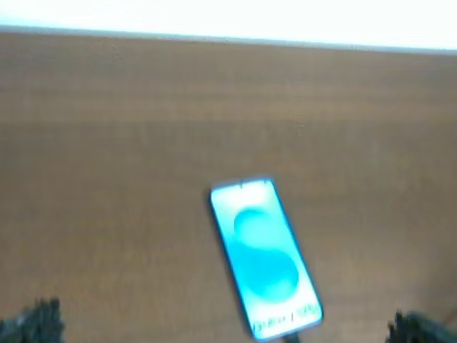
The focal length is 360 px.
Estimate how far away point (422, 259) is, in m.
0.408
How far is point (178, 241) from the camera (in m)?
0.365
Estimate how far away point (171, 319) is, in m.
0.330
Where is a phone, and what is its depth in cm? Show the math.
Position in the image: (266, 261)
Edges: (240, 182), (290, 332)
Size in pixels = √((290 − 240)² + (332 − 182)²) = 158 px
Real size ≈ 16.1 cm
Distance = focal length × real size ÷ size in pixels = 360 × 16.1 ÷ 158 = 36.7 cm
